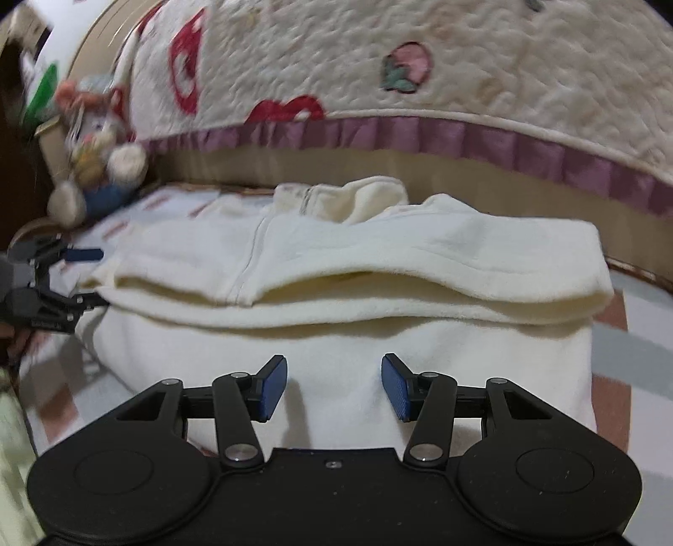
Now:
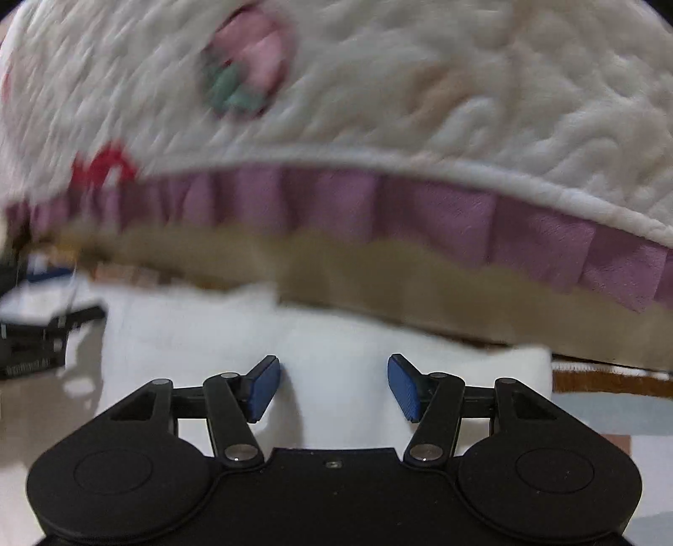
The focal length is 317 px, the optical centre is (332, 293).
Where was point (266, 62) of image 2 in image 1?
[419, 68]
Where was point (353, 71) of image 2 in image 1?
[456, 78]
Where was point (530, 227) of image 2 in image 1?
[533, 148]
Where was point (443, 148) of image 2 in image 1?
[492, 113]
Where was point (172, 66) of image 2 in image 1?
[366, 60]
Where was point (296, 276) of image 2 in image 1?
[416, 182]
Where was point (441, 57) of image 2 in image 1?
[491, 75]
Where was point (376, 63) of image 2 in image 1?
[466, 76]
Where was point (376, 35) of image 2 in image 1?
[466, 64]
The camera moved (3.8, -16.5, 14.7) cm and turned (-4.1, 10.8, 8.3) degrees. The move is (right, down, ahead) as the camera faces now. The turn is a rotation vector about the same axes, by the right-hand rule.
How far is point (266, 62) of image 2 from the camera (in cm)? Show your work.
Same point in image 1: (419, 68)
Lens distortion: too large to triangulate
Estimated depth: about 12.1 cm
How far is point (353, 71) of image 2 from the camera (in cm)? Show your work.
Same point in image 1: (456, 78)
Lens distortion: too large to triangulate
Estimated depth: about 11.3 cm
